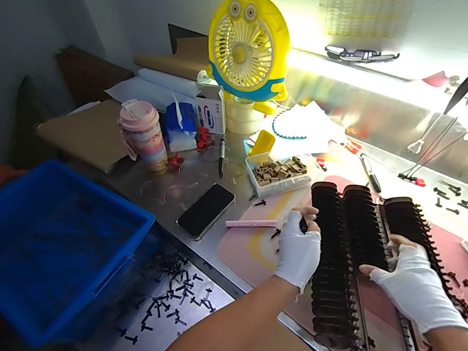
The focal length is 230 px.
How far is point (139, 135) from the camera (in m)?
0.571
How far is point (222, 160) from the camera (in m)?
0.688
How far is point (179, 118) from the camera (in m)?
0.668
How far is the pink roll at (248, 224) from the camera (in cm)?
55.4
